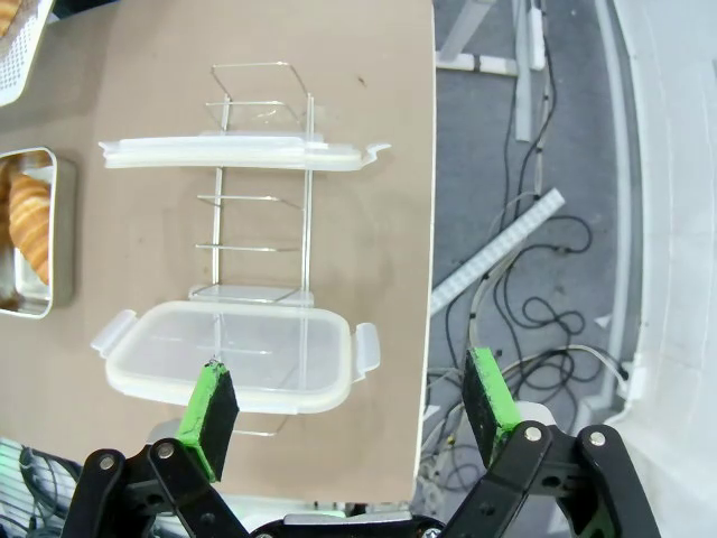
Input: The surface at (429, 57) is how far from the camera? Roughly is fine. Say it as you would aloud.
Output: thirty-seven centimetres
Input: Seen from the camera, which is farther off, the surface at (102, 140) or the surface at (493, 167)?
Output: the surface at (493, 167)
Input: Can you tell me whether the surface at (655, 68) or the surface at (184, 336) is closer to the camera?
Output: the surface at (184, 336)
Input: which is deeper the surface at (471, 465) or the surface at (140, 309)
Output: the surface at (471, 465)
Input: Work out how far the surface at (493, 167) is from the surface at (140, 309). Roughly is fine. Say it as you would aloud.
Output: one hundred seventeen centimetres
